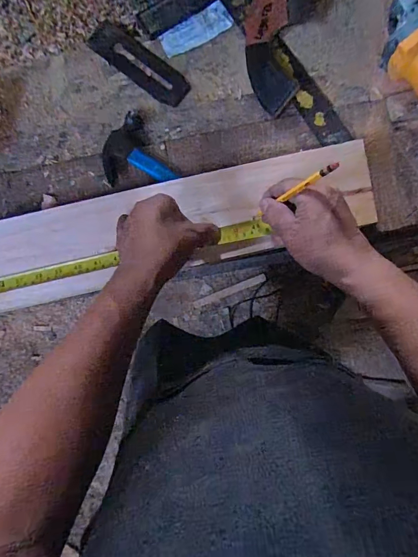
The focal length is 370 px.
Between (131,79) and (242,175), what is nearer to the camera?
(242,175)

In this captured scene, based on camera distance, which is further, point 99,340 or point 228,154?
point 228,154

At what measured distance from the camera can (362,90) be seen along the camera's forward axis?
52.0 centimetres

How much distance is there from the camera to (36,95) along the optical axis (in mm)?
549

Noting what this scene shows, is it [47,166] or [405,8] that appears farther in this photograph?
[47,166]

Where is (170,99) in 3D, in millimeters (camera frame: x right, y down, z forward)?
(-55, -260, 535)

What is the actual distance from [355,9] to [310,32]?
0.071 meters

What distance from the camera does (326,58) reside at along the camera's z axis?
1.741 feet

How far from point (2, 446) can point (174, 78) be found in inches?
19.83

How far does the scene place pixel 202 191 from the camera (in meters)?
0.471

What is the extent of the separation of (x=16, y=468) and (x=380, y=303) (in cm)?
32.8

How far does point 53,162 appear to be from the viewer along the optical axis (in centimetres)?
54.5

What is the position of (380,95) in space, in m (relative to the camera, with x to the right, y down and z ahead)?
(0.239, -0.254, 0.512)

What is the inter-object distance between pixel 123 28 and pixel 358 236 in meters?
0.472

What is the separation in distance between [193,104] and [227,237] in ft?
0.727

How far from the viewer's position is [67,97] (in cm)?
54.5

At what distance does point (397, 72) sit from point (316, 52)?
0.398 feet

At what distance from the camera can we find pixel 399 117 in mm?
495

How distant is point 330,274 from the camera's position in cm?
37.5

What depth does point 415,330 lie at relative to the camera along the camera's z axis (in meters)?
0.325

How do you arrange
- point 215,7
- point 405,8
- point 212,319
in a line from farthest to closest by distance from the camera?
point 212,319
point 215,7
point 405,8

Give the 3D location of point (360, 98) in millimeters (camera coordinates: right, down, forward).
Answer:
(213, -254, 521)

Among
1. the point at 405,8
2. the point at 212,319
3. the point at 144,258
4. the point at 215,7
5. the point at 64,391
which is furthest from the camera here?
the point at 212,319
